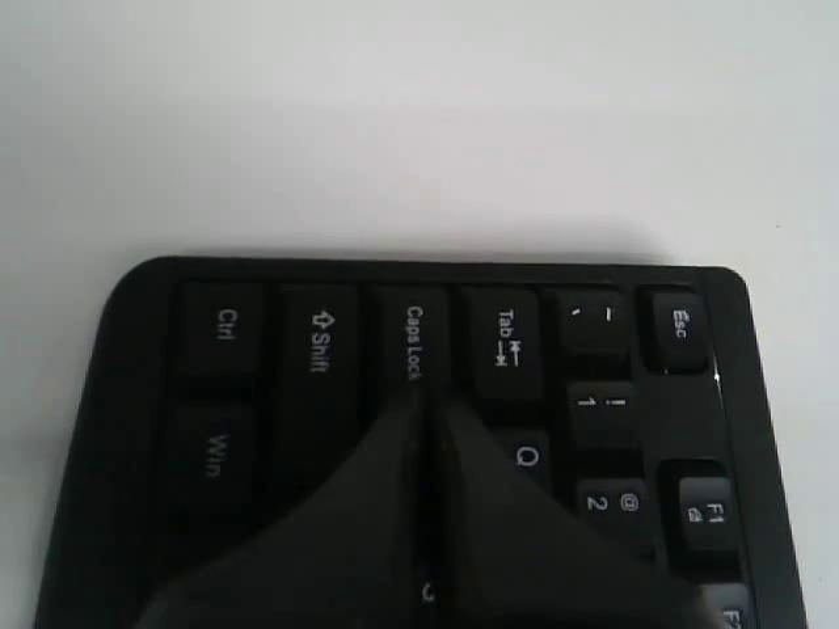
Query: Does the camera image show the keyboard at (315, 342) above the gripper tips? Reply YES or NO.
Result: YES.
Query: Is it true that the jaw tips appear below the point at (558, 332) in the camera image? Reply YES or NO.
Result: YES.
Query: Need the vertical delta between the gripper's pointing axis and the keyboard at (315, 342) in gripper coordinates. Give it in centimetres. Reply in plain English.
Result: Around 1.8 centimeters up, I think.
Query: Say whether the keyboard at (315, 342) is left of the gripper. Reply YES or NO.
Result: YES
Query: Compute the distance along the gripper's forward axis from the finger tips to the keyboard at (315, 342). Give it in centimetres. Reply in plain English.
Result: Around 1.6 centimeters forward.
